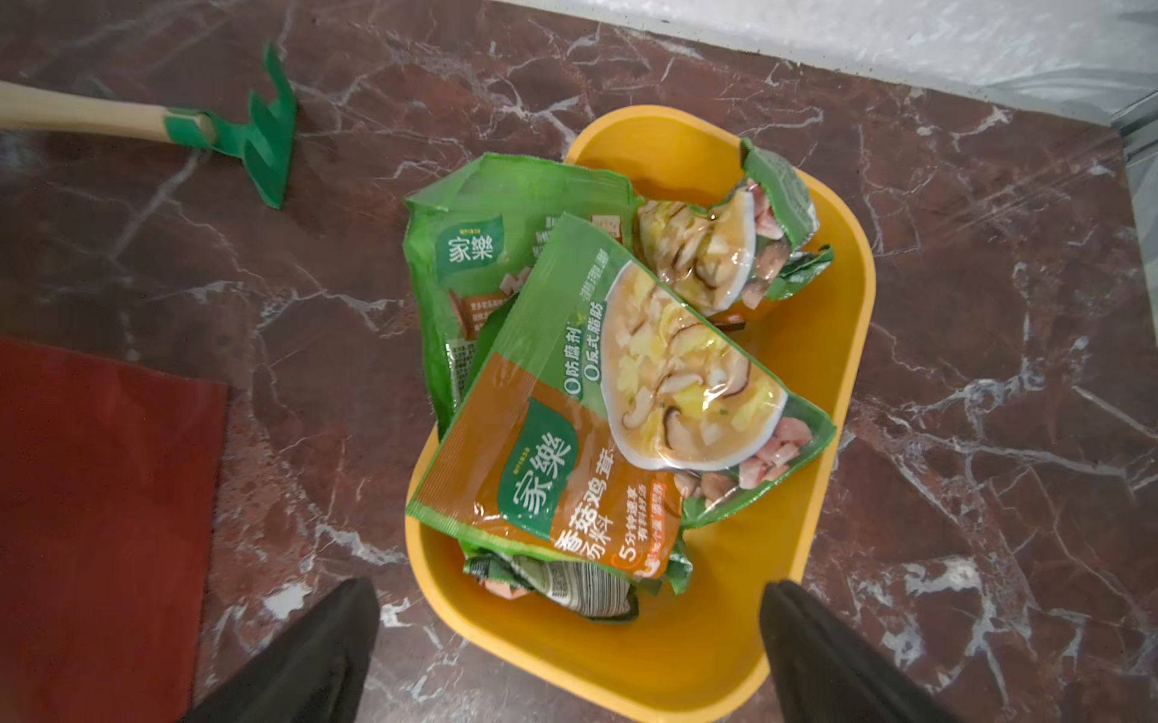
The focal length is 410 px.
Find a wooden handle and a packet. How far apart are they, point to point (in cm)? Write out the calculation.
Wooden handle: pixel (94, 118), depth ≈ 22.0 cm
Packet: pixel (613, 397), depth ≈ 16.8 cm
Offset across the image ≈ 30.8 cm
Depth offset = 22.0 - 16.8 = 5.2 cm
Total distance = √(offset across the image² + depth offset²) = √(30.8² + 5.2²) = 31.2 cm
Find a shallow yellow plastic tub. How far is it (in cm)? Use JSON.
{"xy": [677, 666], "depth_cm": 17.8}
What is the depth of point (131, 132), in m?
0.226
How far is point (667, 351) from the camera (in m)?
0.177
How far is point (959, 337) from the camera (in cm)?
27.8
